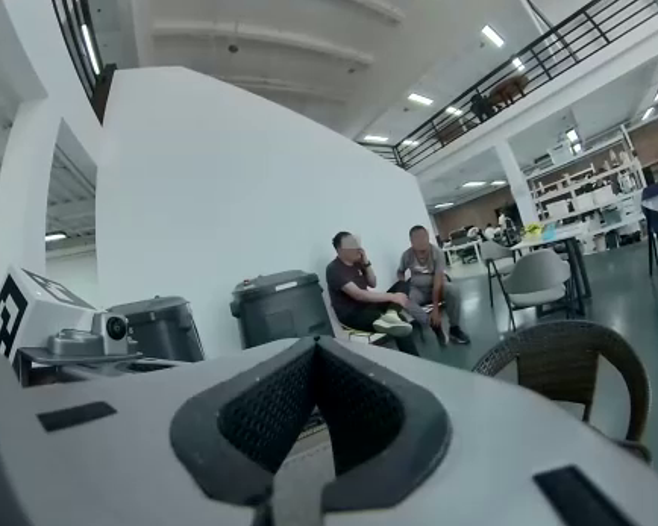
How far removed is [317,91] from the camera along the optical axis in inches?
200.47

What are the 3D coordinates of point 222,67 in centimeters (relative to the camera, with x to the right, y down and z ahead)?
(-239.8, -431.3, 369.0)

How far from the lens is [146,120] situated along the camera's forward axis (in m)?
1.46

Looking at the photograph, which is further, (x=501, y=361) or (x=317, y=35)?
(x=317, y=35)

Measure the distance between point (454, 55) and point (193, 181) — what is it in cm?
598.8

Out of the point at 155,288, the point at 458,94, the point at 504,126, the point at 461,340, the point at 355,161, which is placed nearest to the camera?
the point at 155,288

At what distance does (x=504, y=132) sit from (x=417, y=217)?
251.1 centimetres

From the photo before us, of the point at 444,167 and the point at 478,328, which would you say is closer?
the point at 478,328

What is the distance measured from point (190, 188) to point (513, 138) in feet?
16.69

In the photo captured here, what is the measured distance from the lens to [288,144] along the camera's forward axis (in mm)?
2173

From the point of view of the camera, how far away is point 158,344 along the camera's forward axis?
0.97 m

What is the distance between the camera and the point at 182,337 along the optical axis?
1095mm

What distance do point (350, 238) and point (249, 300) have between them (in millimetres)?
994

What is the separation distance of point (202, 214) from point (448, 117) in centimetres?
531.1

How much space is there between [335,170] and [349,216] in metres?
0.55

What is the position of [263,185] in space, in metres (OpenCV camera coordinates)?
(-0.606, -0.701, 1.965)

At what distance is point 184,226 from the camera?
62.63 inches

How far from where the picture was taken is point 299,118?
2.31 m

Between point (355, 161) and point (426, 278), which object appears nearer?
point (426, 278)

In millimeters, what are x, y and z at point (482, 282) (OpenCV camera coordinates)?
(2859, 439, 3912)

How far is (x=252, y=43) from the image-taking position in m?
3.33

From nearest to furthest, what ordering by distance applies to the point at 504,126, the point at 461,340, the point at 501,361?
the point at 501,361, the point at 461,340, the point at 504,126

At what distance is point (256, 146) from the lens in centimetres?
198.3
